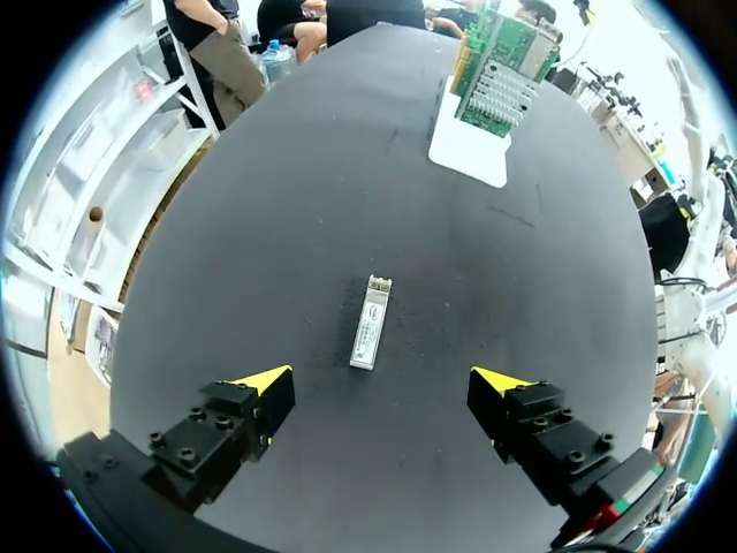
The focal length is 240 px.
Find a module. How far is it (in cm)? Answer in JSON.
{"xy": [371, 320], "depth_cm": 14.3}
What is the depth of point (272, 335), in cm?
13.9
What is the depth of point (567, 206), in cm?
21.3
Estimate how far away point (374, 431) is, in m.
0.130
